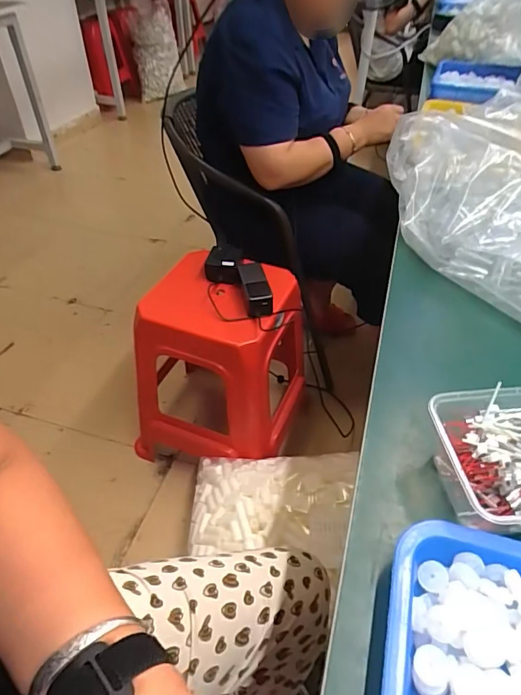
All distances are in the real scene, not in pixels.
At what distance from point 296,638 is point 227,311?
627mm

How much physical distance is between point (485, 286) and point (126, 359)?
4.188 ft

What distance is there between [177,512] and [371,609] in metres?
0.927

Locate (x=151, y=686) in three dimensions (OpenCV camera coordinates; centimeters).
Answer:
(-5.3, 16.5, 22.7)

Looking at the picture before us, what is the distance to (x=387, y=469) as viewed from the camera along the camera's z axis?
1.402ft

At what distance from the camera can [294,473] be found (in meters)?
0.979

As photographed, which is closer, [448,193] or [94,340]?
[448,193]

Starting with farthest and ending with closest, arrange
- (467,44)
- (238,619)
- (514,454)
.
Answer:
(467,44) → (238,619) → (514,454)

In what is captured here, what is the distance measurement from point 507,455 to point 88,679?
13.02 inches

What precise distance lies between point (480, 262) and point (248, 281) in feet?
1.667

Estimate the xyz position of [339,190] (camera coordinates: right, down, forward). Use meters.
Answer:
(0.203, -0.402, 1.195)

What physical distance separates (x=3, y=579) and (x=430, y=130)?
0.769m

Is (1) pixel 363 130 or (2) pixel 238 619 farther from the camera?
(1) pixel 363 130

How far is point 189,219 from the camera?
235.3 centimetres

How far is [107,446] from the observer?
1.314 metres

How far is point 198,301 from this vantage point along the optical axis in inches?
39.78

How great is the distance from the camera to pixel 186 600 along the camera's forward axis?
50.1cm

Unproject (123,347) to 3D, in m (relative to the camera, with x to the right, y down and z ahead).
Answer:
(-0.496, -0.001, 1.695)

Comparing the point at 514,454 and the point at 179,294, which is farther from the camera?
the point at 179,294

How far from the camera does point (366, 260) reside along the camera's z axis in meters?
1.272

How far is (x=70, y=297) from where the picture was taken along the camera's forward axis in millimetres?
1803

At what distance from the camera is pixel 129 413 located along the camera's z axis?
1.357 m

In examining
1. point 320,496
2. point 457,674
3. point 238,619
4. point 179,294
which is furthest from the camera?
point 179,294
